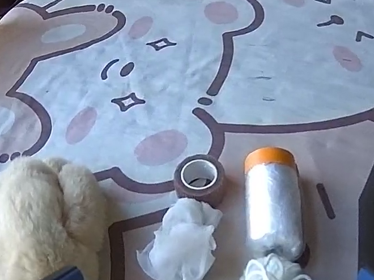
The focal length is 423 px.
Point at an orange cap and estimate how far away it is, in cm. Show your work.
Location: (270, 157)
Endpoints: (245, 160), (293, 155)
Size in pixels = √((293 − 245)² + (160 − 155)²) = 48 px
True size ≈ 4.0 cm
Distance = focal length × true size ÷ size in pixels = 423 × 4.0 ÷ 48 = 35.2 cm
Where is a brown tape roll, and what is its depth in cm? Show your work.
Location: (198, 176)
Endpoints: (175, 171), (224, 183)
Size in pixels = √((224 − 175)² + (183 − 171)²) = 50 px
True size ≈ 4.3 cm
Distance = focal length × true size ÷ size in pixels = 423 × 4.3 ÷ 50 = 36.4 cm
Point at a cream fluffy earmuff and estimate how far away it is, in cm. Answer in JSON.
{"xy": [42, 220], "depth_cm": 27.7}
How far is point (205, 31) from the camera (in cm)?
50.8
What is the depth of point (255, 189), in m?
0.33
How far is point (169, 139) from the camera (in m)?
0.41
